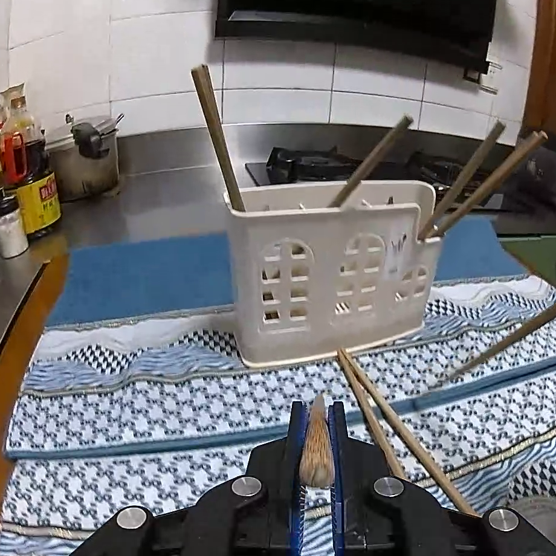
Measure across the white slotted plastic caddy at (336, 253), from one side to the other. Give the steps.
Actual size ~ 15.1 cm
Edge pixels: (330, 182), (344, 348)
Size in the image = sqrt((344 - 330)**2 + (348 - 182)**2) = 167 px
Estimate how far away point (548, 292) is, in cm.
46.8
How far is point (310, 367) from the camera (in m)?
0.333
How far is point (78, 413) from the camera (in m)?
0.260
